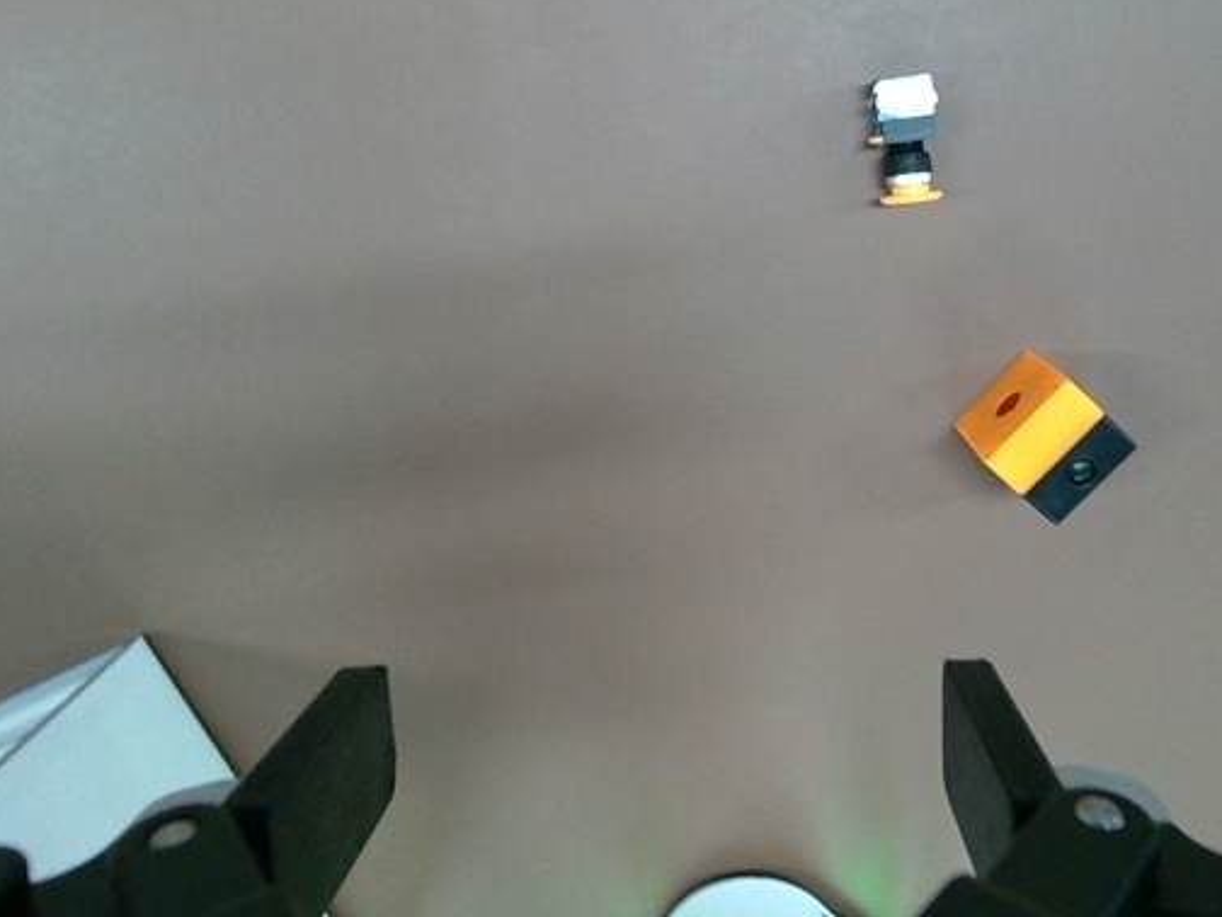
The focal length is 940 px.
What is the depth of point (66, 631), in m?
0.657
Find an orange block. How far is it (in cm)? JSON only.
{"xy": [1034, 413], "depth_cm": 56.6}
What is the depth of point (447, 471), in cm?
63.9
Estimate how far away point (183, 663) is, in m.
0.666
